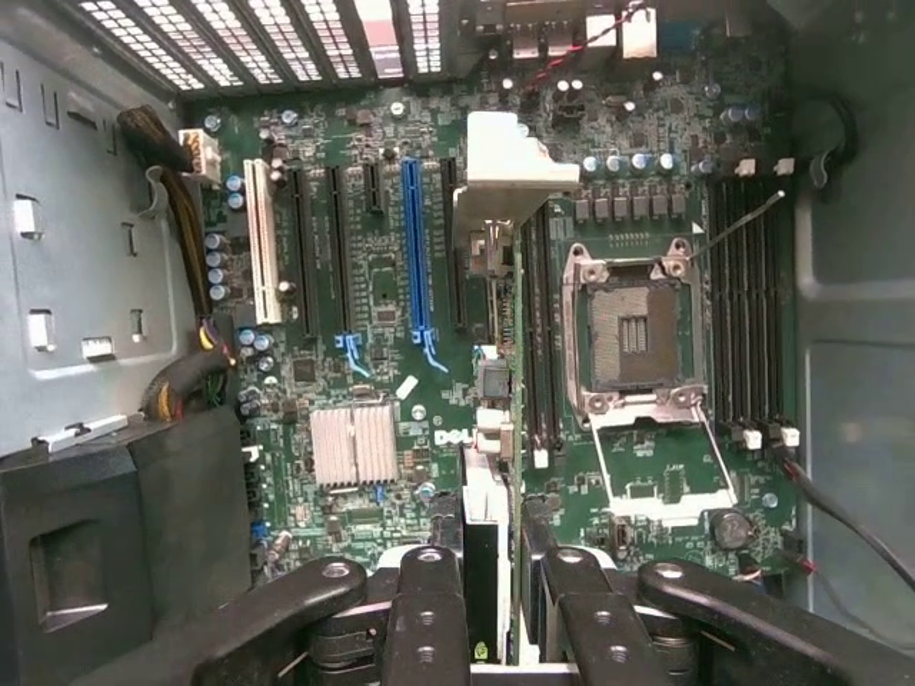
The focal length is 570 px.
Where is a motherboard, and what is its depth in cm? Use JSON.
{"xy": [398, 325], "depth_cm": 31.0}
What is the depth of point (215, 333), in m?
0.275
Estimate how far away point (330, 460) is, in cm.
30.6
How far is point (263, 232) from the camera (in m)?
0.294
